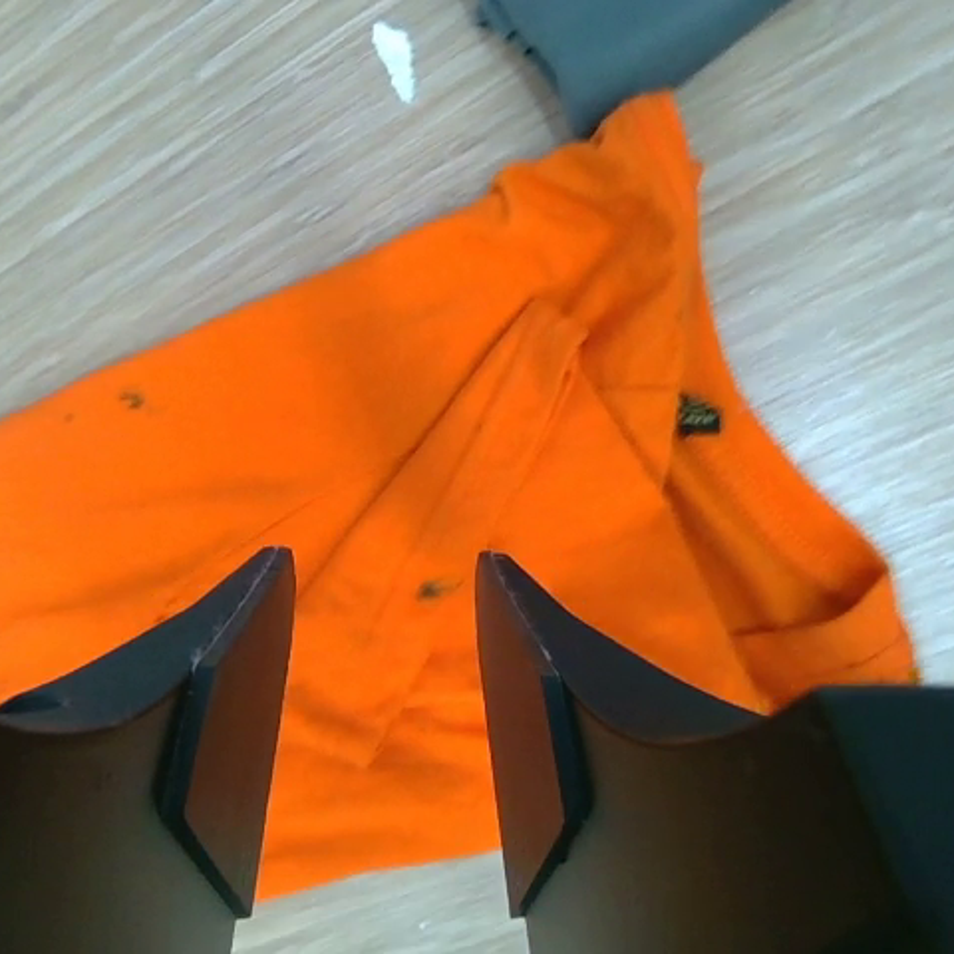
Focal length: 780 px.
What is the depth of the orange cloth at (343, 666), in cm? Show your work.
Real span ≈ 20.7 cm
Opposite edges: (192, 332), (431, 859)
Apparent span = √((431 − 192)² + (859 − 332)²) = 579 px
Depth = focal length × real span / apparent span = 780 × 20.7 / 579 = 27.9 cm
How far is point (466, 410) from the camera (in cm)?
25.6
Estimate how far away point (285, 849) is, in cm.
29.2
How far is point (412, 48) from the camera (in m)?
0.262
